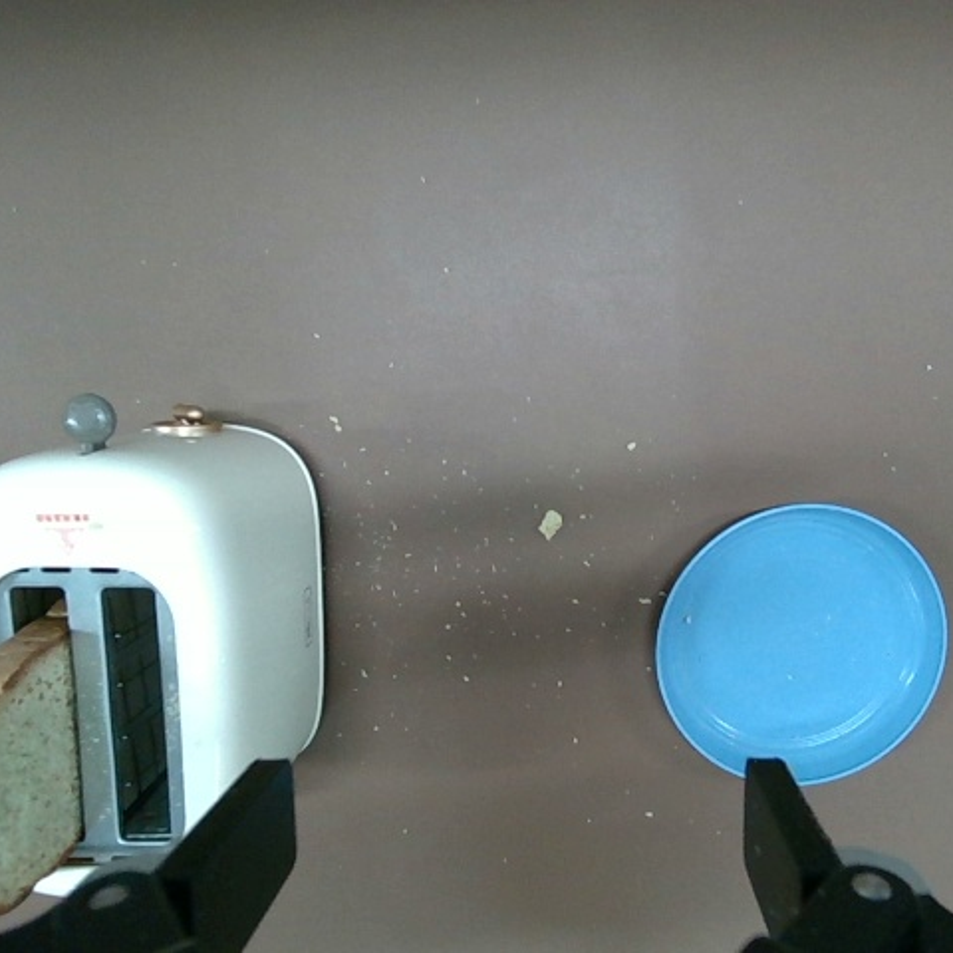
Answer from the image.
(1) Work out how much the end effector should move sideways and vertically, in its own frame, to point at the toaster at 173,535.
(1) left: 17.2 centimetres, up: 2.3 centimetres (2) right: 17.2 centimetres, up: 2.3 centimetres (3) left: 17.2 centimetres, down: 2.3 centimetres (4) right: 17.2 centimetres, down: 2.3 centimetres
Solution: (1) left: 17.2 centimetres, up: 2.3 centimetres
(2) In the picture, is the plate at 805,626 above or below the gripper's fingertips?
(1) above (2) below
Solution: (1) above
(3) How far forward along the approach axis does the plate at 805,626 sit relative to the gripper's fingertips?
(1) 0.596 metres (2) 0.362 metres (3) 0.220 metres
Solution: (2) 0.362 metres
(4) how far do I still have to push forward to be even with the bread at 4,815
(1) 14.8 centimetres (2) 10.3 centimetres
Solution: (1) 14.8 centimetres
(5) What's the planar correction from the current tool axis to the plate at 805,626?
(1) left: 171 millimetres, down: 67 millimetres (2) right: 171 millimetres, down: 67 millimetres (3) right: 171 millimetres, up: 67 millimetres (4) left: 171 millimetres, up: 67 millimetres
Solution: (2) right: 171 millimetres, down: 67 millimetres
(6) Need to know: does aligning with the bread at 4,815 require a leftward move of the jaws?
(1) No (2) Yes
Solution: (2) Yes
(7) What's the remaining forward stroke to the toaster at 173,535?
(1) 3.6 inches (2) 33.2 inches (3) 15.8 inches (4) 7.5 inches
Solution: (4) 7.5 inches
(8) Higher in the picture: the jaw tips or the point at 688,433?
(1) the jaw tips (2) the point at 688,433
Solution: (2) the point at 688,433
